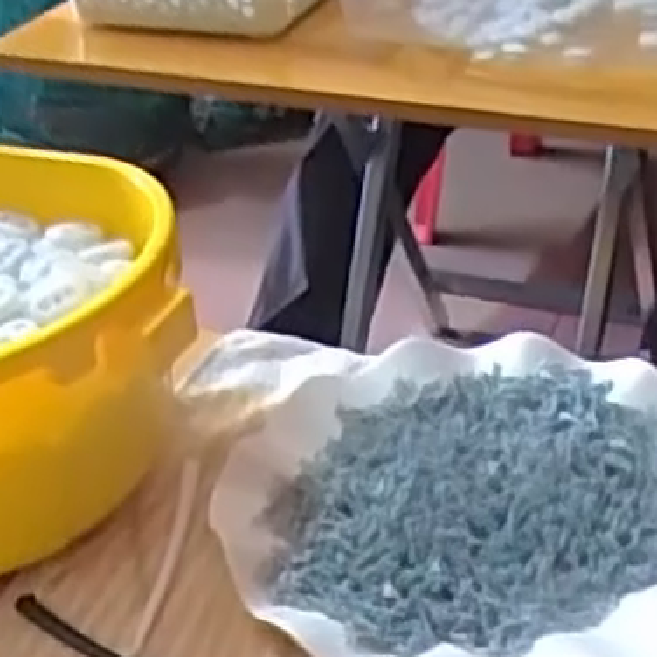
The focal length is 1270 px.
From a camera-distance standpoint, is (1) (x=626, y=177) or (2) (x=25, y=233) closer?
(2) (x=25, y=233)

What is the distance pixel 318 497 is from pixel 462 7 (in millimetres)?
553

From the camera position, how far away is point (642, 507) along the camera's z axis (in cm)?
44.4

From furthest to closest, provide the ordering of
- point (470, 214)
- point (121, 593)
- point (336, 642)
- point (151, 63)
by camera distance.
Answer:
point (470, 214) → point (151, 63) → point (121, 593) → point (336, 642)

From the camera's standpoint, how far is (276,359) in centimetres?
56.4

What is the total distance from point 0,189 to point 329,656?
0.252 meters

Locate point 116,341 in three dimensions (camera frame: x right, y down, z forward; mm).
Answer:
(-69, 4, 417)

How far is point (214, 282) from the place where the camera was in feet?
5.858

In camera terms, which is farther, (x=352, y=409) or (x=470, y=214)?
(x=470, y=214)

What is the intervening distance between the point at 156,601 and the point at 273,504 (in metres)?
0.052

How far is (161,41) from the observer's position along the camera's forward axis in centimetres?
92.7

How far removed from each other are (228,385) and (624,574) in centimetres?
19.4

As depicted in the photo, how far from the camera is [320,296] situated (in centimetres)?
147.5

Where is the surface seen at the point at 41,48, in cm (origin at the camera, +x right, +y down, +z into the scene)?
(-21.2, -20.7, 94.2)

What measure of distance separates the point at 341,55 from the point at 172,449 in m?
0.435

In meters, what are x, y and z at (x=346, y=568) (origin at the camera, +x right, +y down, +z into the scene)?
(0.006, 0.079, 0.423)

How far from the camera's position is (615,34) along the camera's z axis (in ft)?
2.925

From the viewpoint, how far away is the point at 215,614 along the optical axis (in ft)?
1.421

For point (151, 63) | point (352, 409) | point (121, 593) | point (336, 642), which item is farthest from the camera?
point (151, 63)

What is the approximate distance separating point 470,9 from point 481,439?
0.520 meters

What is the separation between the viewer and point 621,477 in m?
0.452

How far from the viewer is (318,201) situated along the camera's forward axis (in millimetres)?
1363

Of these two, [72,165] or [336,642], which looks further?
[72,165]
